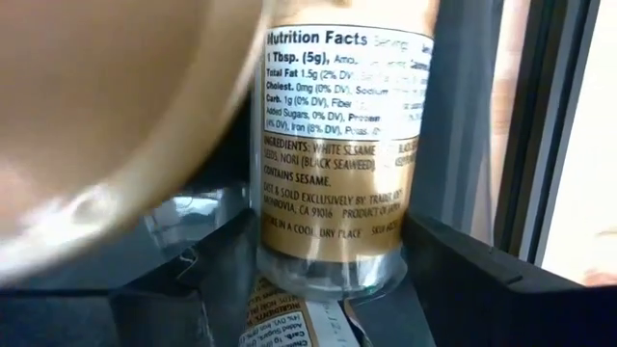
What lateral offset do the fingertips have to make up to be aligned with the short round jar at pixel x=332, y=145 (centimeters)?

The left-right offset of the short round jar at pixel x=332, y=145 with respect to the end effector is 0.4 cm left.

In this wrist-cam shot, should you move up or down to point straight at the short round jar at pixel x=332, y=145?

In the camera picture, the vertical way to aim at the short round jar at pixel x=332, y=145 is up.

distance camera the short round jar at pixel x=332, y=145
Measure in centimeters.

The short round jar at pixel x=332, y=145 lies at roughly 8.5 cm from the camera.

